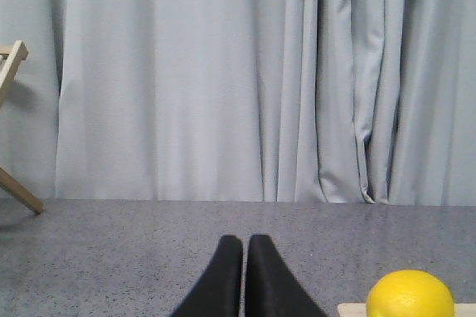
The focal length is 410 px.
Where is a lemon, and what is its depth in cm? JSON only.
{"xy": [410, 304], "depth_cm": 34.4}
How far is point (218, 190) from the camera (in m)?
0.749
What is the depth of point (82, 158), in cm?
72.4
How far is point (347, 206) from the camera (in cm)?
74.2
